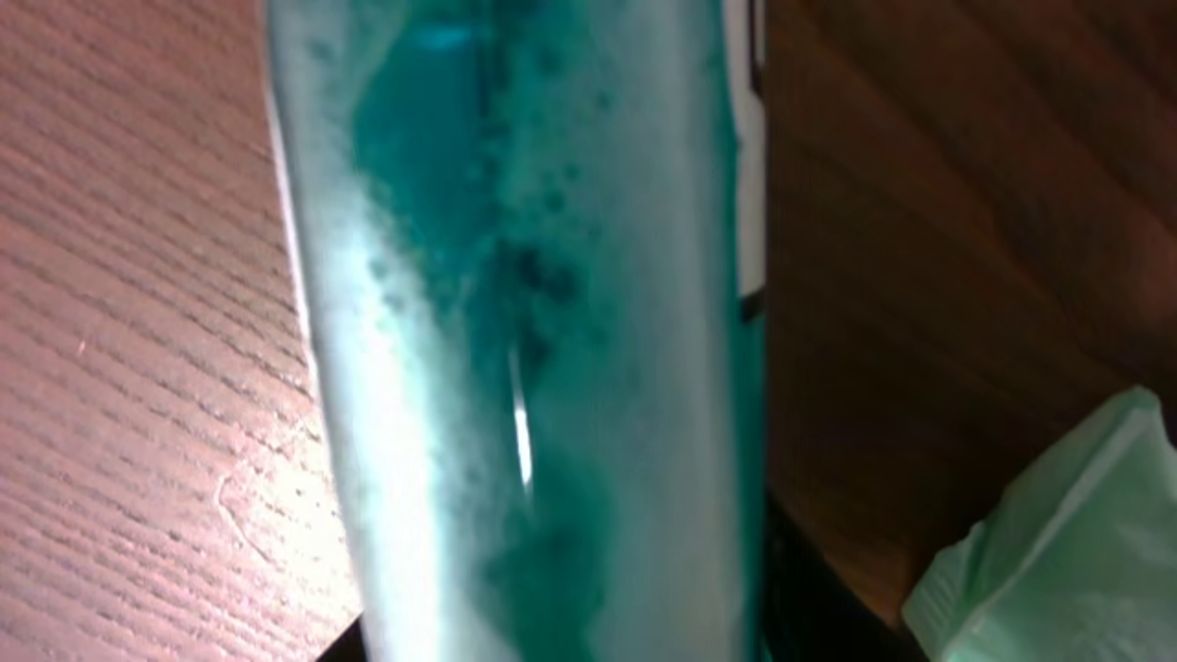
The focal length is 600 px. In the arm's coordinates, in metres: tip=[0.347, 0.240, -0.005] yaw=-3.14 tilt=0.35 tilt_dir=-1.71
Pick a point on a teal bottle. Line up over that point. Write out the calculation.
Teal bottle: pixel (534, 368)
Going straight down, the gripper lands at: (580, 531)
Error right in the image: about -0.006 m
Error up in the image: about 0.034 m
Image right, in the arm's axes = (cos(yaw), sin(yaw)) = (cos(-3.14), sin(-3.14)) = (-1.000, -0.002)
Image up, in the arm's axes = (-sin(yaw), cos(yaw)) = (0.002, -1.000)
Move = error right * image right + error up * image up = -0.006 * (-1.000, -0.002) + 0.034 * (0.002, -1.000) = (0.006, -0.034) m
New position = tip + move = (0.347, 0.240) + (0.006, -0.034) = (0.353, 0.206) m
Distance to move = sqrt(0.006^2 + (-0.034)^2) = 0.035 m
Lined up before moving (within 0.02 m)? 0.035 >= 0.02, so no
